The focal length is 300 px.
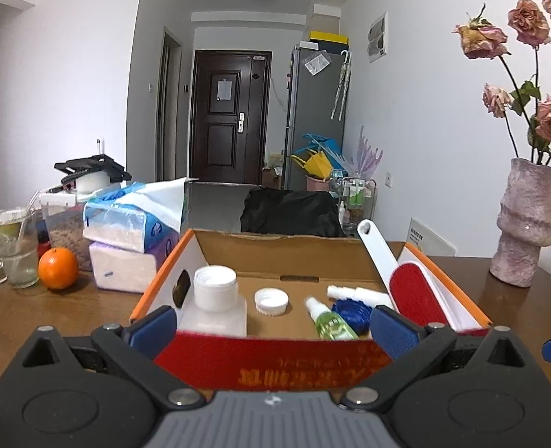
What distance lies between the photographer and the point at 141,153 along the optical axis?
8.923 feet

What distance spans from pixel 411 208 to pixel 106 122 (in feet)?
7.93

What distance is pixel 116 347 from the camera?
0.07m

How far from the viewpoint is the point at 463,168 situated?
1.02 m

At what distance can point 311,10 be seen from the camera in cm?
308.7

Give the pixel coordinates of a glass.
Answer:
(16, 247)

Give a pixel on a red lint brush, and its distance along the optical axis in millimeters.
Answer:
(414, 292), 306 millimeters

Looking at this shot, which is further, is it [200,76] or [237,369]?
[200,76]

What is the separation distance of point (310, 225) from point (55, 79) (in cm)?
262.7

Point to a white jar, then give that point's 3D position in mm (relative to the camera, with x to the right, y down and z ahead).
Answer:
(215,292), at (-56, 63, 274)

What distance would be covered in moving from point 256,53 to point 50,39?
2.93 meters

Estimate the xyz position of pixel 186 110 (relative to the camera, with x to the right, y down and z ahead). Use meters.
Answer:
(-1.289, -1.648, 4.072)

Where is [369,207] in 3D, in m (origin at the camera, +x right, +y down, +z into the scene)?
(0.620, -0.108, 1.941)

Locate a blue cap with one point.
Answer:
[351, 314]

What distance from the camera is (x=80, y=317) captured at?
11.60 inches

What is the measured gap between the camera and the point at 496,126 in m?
0.80

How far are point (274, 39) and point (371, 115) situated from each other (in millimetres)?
2765

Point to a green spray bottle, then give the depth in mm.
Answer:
(331, 322), 296 mm

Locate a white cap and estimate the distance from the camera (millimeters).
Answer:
(271, 301), 355 millimeters

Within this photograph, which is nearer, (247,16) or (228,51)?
(247,16)

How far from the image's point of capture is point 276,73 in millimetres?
4122

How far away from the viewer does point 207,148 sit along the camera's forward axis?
14.514 ft

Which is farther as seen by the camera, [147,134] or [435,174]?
[147,134]
